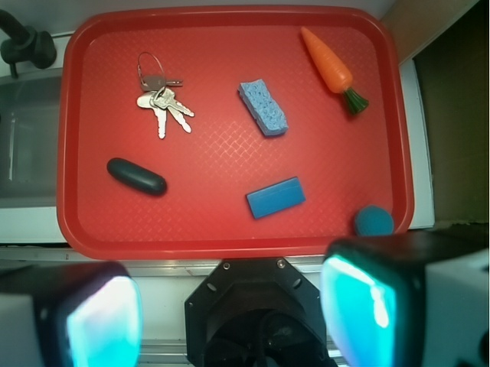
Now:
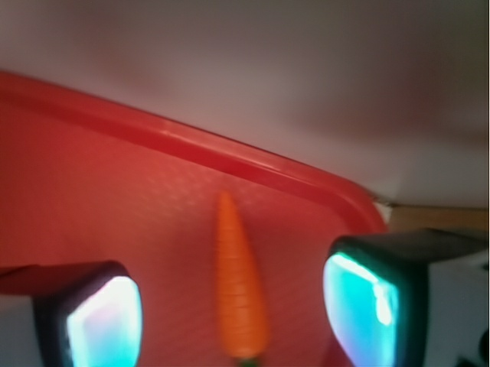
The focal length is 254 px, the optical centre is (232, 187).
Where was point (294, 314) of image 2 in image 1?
[374, 85]
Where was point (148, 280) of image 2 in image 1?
[297, 86]
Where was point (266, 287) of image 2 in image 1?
[354, 75]
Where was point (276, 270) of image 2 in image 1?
[356, 66]
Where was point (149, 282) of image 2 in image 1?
[298, 87]
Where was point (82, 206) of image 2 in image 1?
[252, 62]
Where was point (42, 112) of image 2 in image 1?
[214, 25]
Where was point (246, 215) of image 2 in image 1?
[331, 44]
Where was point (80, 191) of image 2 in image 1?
[248, 55]
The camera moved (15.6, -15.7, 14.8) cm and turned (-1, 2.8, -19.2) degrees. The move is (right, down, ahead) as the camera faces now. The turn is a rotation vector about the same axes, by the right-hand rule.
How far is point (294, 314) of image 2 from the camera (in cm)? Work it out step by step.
In image 1: (374, 85)
Lens distortion: too large to triangulate
Estimated depth ≈ 16.8 cm
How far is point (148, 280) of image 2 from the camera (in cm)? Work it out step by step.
In image 1: (297, 86)
Lens distortion: small
With the camera's turn undone = (297, 86) rotated by (1, -2.8, 19.2) degrees = (314, 107)
Shift in y = 107 - 280 = -173 px
Pixels from centre = 107 - 187 = -80 px
Depth = (focal length * move down - pixels from centre * move ahead) / shift = (254 * (-15.7) - (-80) * 14.8) / (-173) = (-3987.8 - (-1184)) / (-173) = -2803.8 / (-173) = 16.2 cm
